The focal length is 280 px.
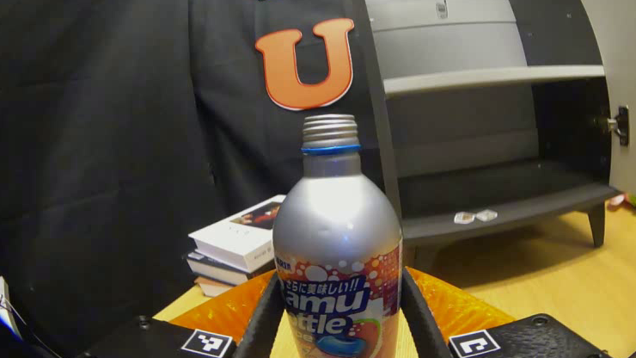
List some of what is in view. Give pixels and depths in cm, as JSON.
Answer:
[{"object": "cabinet", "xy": [473, 80], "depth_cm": 24.0}, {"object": "silver bottle", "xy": [339, 252], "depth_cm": 10.1}]

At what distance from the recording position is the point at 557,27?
0.27 m

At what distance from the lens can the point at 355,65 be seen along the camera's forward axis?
0.68 m

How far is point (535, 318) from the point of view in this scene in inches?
2.50

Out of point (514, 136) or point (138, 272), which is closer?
point (514, 136)

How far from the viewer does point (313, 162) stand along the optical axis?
11.9 centimetres

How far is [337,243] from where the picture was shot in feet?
0.34

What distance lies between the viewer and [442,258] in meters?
0.43

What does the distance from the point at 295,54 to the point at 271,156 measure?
13.66 inches

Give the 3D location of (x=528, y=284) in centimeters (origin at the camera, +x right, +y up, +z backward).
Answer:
(29.4, -18.8, -28.4)

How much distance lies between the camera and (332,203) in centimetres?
11.0

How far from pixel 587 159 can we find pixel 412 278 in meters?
0.42

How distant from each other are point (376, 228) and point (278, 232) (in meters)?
0.04

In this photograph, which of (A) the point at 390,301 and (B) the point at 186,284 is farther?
(B) the point at 186,284

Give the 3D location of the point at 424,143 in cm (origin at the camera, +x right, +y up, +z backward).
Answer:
(20.8, 7.8, -50.7)

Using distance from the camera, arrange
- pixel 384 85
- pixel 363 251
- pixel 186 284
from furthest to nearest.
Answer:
1. pixel 186 284
2. pixel 384 85
3. pixel 363 251

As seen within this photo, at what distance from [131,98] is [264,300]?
798mm

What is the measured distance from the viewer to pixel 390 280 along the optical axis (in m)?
0.11
